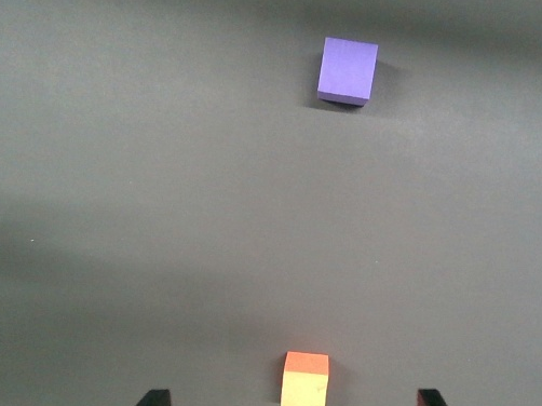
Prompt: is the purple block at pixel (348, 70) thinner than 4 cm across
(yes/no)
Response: no

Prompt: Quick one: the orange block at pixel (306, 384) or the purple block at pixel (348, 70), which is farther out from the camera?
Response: orange block

